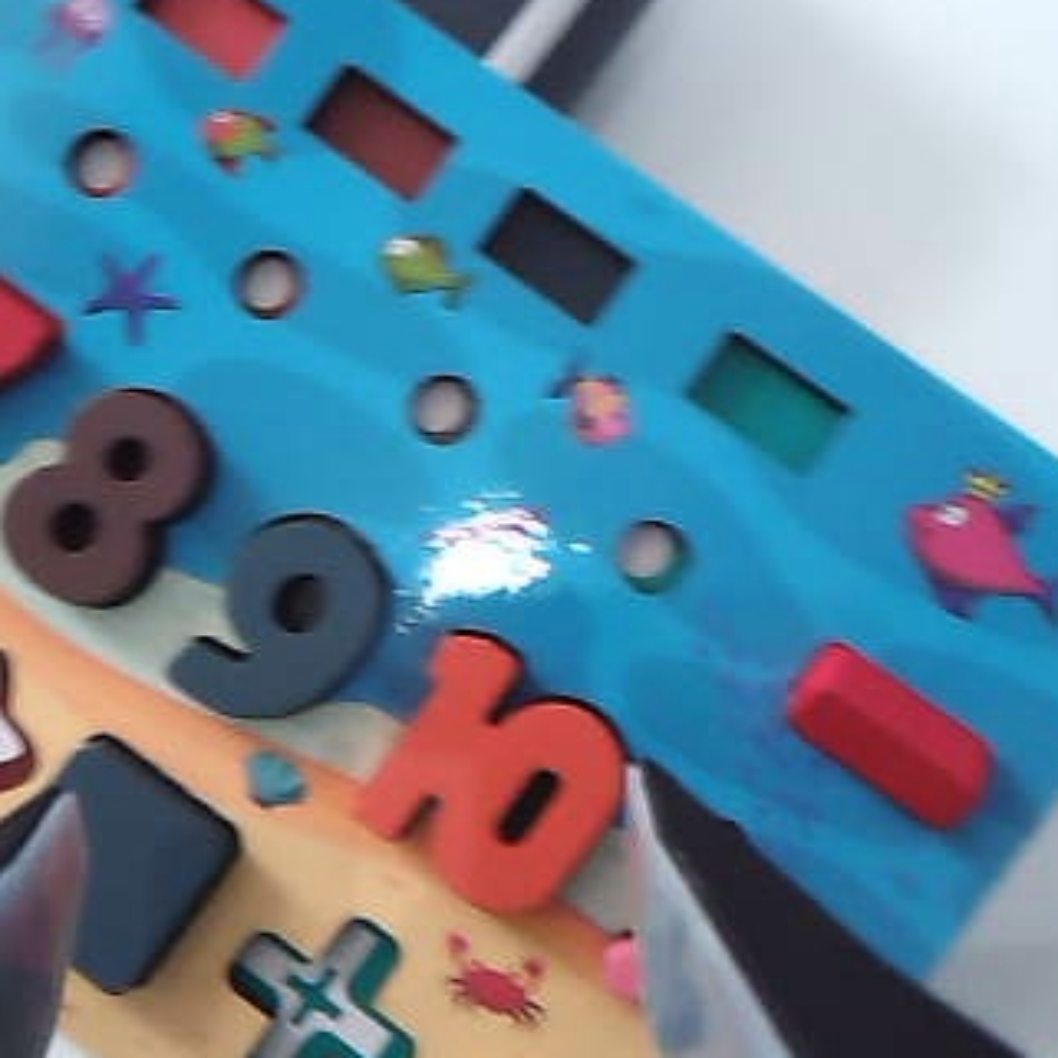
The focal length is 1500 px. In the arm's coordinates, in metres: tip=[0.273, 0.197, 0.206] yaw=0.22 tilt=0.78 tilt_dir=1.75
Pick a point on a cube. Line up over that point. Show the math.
Cube: at (126, 865)
Where the gripper would land: (312, 951)
Gap right in the image: about -0.032 m
Gap up in the image: about 0.011 m
Image right, in the arm's axes = (cos(yaw), sin(yaw)) = (cos(0.22), sin(0.22)) = (0.976, 0.218)
Image up, in the arm's axes = (-sin(yaw), cos(yaw)) = (-0.218, 0.976)
Move = gap right * image right + gap up * image up = -0.032 * (0.976, 0.218) + 0.011 * (-0.218, 0.976) = (-0.034, 0.004) m
Goal = tip + move = (0.273, 0.197) + (-0.034, 0.004) = (0.239, 0.201) m
Distance to move = sqrt((-0.034)^2 + 0.004^2) = 0.034 m
Lined up before moving (within 0.02 m)? 0.034 >= 0.02, so no
